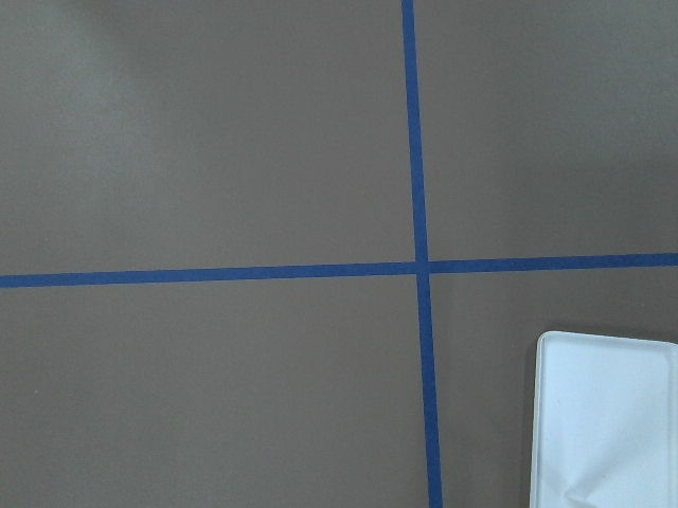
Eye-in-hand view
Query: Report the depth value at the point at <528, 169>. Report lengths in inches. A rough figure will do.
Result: 16 inches
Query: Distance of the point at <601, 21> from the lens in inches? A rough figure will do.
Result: 16 inches
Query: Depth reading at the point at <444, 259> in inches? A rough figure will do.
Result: 15 inches
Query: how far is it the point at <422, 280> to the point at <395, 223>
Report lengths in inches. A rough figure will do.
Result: 2 inches
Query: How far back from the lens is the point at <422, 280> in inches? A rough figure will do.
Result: 15 inches
